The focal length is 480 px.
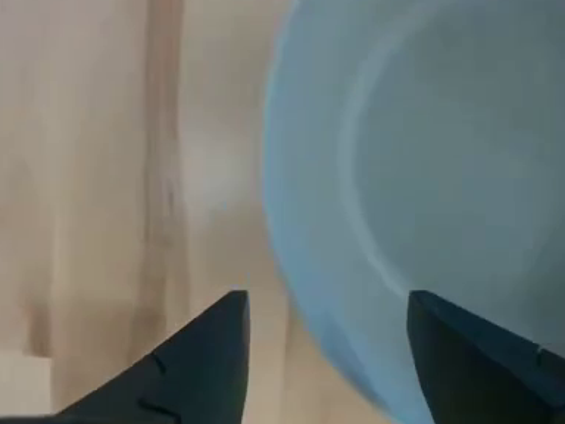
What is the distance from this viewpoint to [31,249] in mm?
176

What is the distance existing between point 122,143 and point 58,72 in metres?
0.033

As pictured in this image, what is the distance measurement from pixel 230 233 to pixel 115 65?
0.229ft

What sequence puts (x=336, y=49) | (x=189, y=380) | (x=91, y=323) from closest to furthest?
(x=189, y=380)
(x=336, y=49)
(x=91, y=323)

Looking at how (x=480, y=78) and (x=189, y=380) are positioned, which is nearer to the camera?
(x=189, y=380)

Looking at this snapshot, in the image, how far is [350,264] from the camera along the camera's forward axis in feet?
0.531

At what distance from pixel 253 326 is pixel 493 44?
12.6 centimetres

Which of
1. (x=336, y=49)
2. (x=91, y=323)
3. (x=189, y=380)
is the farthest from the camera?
(x=91, y=323)

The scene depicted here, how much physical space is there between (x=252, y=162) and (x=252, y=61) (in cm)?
3.4

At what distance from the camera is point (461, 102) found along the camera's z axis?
6.30 inches

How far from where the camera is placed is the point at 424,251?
0.164 metres

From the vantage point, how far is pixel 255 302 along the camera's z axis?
0.171 metres

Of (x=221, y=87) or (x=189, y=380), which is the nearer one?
(x=189, y=380)

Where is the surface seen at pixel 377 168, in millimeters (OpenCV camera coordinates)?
(32, -15, 164)

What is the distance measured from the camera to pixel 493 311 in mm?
163

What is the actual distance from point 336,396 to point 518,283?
2.98 inches

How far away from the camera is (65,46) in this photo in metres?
0.169

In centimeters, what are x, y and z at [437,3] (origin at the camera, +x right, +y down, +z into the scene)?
(5.1, -6.8, 15.8)

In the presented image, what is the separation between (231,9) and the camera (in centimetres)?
16.4

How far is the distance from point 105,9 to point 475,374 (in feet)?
0.527

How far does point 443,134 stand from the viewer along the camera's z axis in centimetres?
16.1

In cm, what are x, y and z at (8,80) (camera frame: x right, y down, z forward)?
(-9.6, -4.6, 17.2)

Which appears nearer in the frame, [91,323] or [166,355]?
[166,355]
